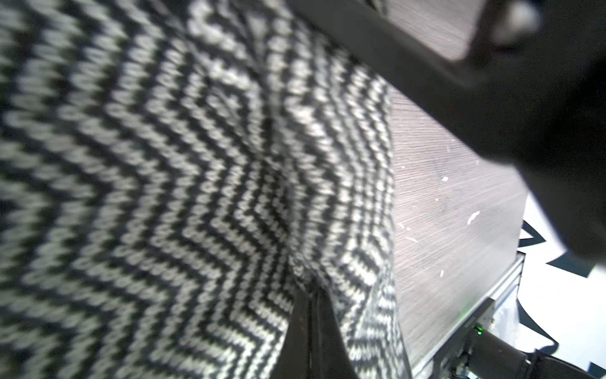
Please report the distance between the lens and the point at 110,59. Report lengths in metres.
0.062
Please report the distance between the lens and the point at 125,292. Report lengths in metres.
0.081
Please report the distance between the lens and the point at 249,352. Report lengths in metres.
0.106
